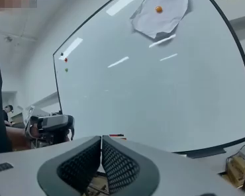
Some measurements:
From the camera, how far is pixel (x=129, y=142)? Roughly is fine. 9 centimeters
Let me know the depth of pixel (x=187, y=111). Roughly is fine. 39 centimeters
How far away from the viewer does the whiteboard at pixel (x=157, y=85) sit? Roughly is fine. 43 centimeters
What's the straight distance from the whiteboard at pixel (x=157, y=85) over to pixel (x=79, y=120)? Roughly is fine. 57 centimeters
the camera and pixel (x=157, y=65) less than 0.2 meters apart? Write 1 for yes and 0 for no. 0
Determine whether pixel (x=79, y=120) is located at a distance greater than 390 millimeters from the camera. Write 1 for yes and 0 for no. 1
